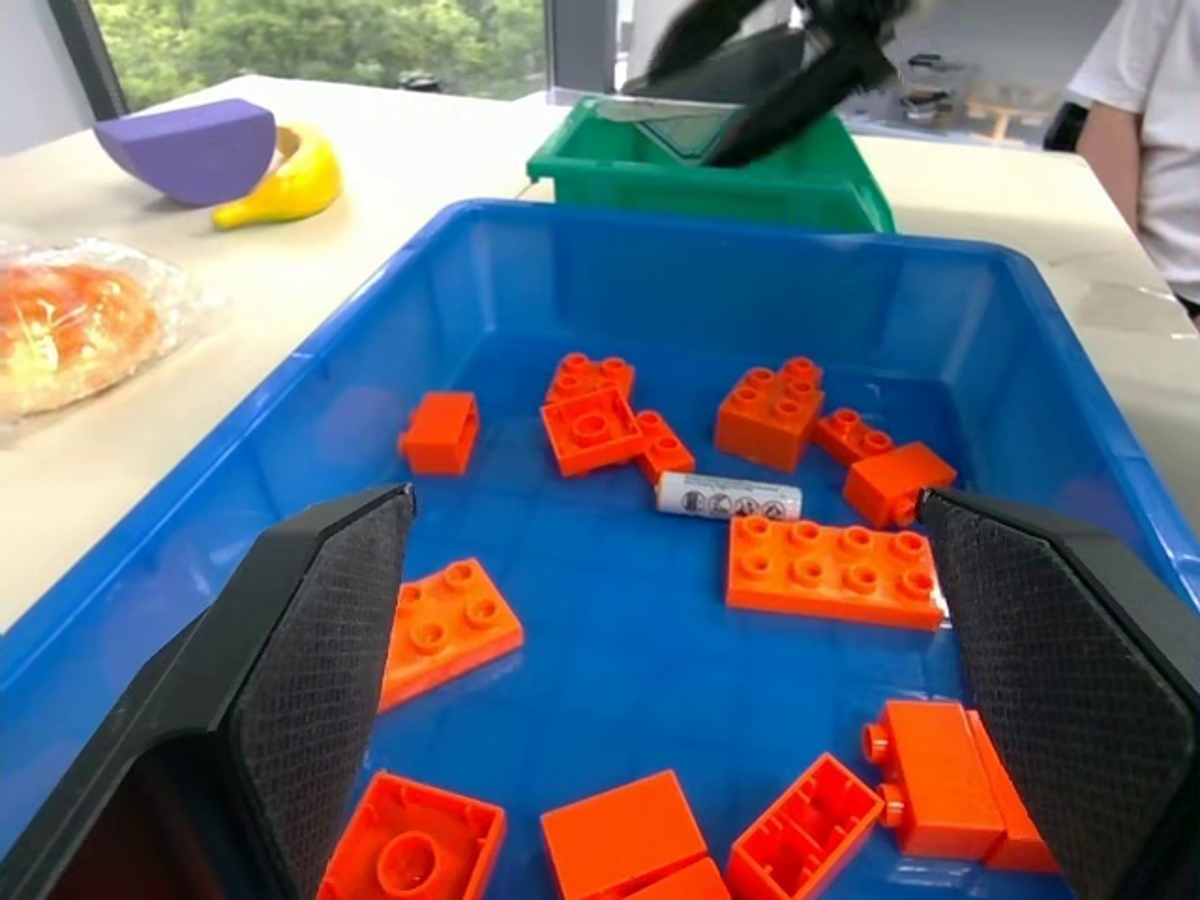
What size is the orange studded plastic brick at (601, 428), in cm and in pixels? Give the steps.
Actual span ≈ 3.1 cm
Edge pixels: (551, 443), (634, 419)
Apparent span = √((634 − 551)² + (443 − 419)²) = 86 px
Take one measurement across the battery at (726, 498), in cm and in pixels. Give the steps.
Actual span ≈ 4.7 cm
Edge pixels: (656, 490), (801, 507)
Apparent span = √((801 − 656)² + (507 − 490)²) = 146 px
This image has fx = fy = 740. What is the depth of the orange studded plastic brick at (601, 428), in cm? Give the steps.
Depth = focal length × actual span / apparent span = 740 × 3.1 / 86 = 26.7 cm
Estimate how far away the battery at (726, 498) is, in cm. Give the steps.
Depth = focal length × actual span / apparent span = 740 × 4.7 / 146 = 23.8 cm
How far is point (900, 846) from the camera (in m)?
0.16
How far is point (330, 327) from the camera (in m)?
0.23
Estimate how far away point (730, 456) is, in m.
0.27
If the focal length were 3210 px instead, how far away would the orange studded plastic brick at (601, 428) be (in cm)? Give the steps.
Depth = focal length × actual span / apparent span = 3210 × 3.1 / 86 = 115.7 cm
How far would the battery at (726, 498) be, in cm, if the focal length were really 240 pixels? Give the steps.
Depth = focal length × actual span / apparent span = 240 × 4.7 / 146 = 7.7 cm
